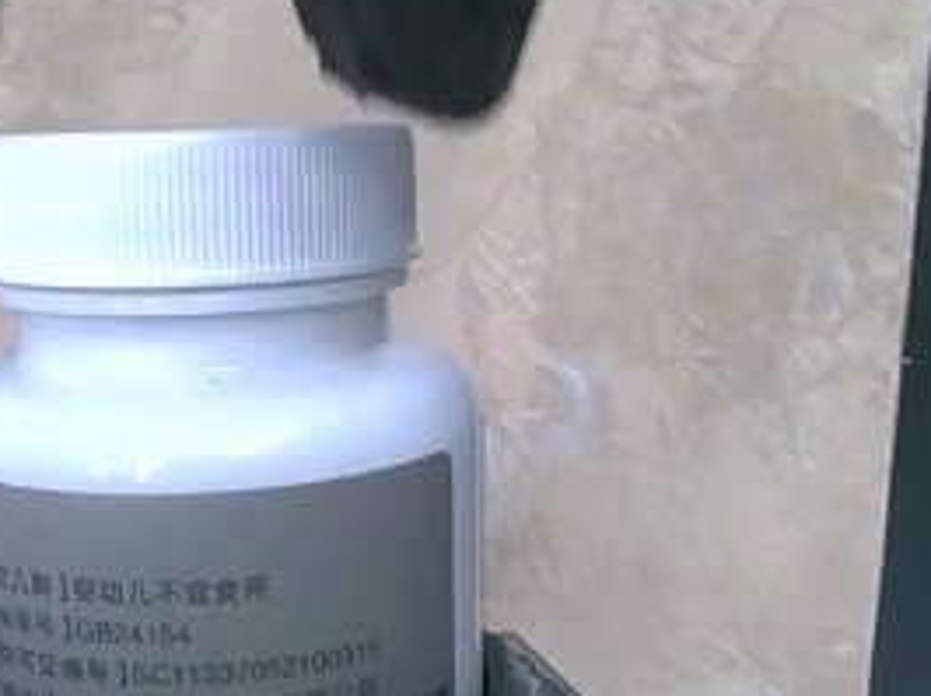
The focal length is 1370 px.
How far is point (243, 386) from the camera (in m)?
0.105
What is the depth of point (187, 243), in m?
0.103
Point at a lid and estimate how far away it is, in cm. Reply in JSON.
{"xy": [295, 201], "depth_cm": 10.4}
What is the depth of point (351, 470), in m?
0.105
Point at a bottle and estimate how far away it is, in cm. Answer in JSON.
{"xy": [208, 487], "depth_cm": 10.2}
